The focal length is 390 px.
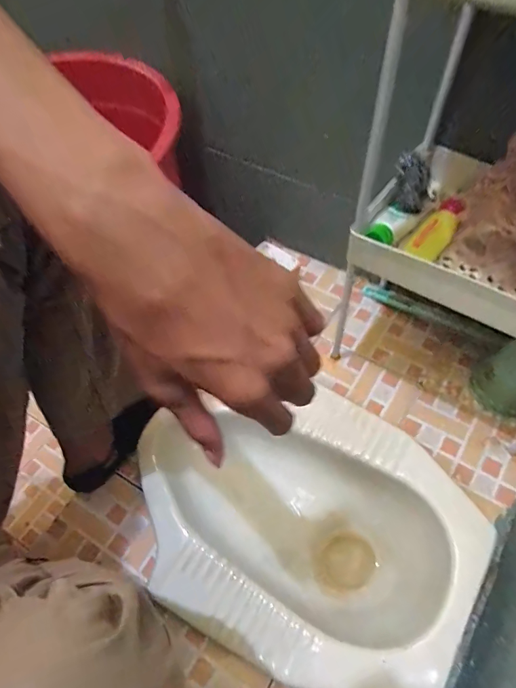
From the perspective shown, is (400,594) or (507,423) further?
(507,423)

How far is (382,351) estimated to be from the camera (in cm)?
72.6

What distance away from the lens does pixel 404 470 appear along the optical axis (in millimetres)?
558

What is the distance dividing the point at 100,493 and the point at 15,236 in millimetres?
452

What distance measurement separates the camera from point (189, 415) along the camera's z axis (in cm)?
21.3

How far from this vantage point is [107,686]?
0.140 metres

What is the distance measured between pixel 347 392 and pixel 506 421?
26.2 centimetres

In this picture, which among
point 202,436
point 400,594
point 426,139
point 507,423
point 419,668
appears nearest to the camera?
point 202,436

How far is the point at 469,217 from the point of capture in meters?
0.497

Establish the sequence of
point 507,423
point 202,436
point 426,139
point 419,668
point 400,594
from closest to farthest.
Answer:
point 202,436 → point 419,668 → point 400,594 → point 426,139 → point 507,423

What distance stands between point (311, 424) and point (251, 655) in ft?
1.063

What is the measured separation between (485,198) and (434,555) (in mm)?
457

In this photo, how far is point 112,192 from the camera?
168mm

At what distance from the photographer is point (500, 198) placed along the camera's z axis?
1.536 feet

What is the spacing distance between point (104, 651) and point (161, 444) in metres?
0.471

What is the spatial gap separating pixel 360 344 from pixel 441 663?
0.498m

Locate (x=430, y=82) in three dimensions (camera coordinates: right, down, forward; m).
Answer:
(0.202, -0.294, 0.514)

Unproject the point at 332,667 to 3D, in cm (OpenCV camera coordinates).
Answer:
(9.4, 40.4, 42.3)

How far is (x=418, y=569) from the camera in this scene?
0.513 meters

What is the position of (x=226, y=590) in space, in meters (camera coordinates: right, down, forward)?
(-0.041, 0.332, 0.474)

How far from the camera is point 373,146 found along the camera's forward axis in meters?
0.421

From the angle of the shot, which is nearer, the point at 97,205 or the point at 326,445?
the point at 97,205

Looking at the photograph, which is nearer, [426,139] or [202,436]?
[202,436]
